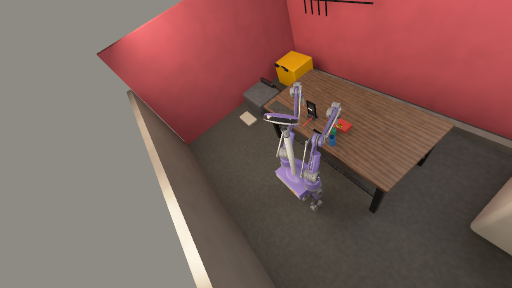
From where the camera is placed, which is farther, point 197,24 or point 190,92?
point 190,92

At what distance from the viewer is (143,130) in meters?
2.257

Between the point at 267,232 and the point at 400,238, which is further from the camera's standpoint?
the point at 267,232

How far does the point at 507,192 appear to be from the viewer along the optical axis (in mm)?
1756

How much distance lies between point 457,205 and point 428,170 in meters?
0.452

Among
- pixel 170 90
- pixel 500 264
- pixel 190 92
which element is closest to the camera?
pixel 500 264

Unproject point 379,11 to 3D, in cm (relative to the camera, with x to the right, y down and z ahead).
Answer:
(162.6, -174.5, 255.3)

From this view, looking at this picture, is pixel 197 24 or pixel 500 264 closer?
pixel 500 264

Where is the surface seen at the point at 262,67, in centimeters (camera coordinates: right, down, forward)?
(14.1, -166.0, 420.7)

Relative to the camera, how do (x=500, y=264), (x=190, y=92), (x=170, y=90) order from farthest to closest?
(x=190, y=92) → (x=170, y=90) → (x=500, y=264)

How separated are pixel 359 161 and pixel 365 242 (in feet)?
3.232

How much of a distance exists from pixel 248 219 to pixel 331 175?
52.96 inches

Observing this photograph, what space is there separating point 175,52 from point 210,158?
1.902 m

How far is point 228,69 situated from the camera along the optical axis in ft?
12.423

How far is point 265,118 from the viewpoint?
1.316 metres

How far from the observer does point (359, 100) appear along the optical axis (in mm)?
2399

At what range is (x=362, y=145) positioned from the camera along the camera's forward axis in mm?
2042

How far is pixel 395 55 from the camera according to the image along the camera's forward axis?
275.6cm

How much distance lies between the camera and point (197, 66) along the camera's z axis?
3.426 meters

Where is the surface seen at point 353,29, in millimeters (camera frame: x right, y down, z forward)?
(1511, -1775, 3005)

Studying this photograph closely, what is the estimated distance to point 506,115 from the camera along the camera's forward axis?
2.209 m

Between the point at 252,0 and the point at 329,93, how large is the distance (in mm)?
2209

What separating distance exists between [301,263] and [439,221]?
156.1cm
